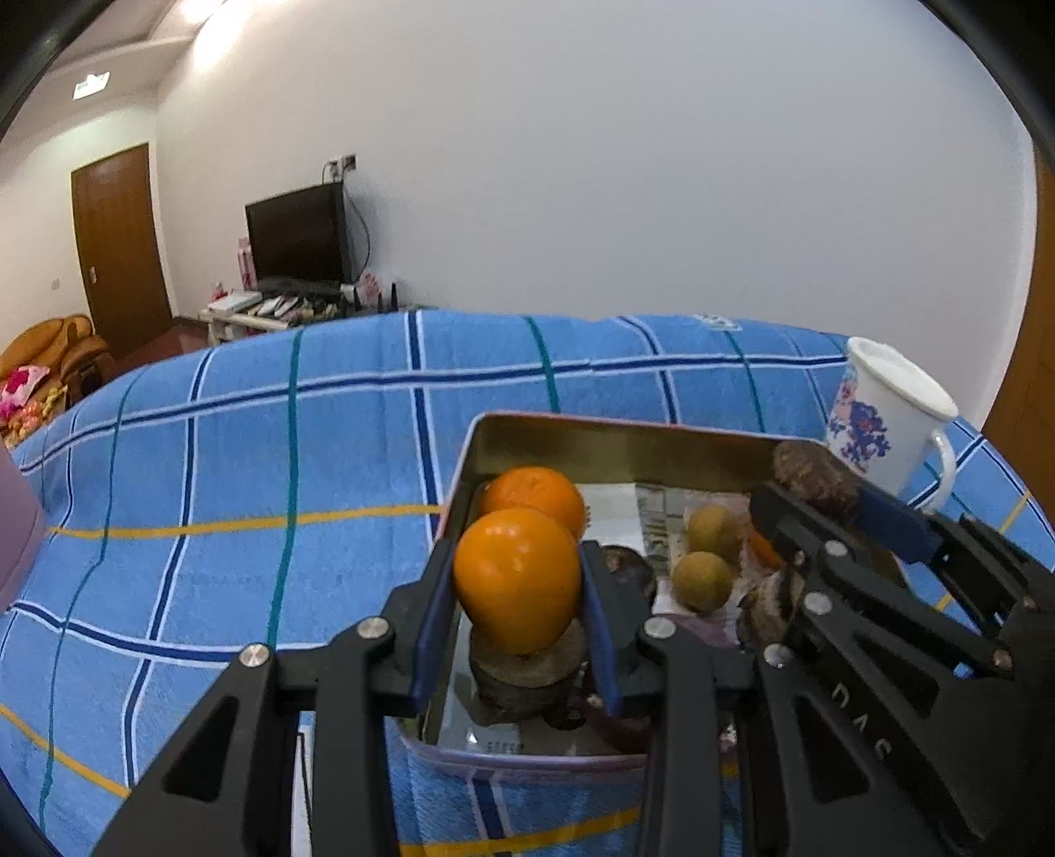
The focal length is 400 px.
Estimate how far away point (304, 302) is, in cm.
147.5
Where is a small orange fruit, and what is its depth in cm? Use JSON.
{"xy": [518, 578], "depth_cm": 9.3}
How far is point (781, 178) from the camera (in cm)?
70.2
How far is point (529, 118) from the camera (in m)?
0.91
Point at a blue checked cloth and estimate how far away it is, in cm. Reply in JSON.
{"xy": [203, 489], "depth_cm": 18.7}
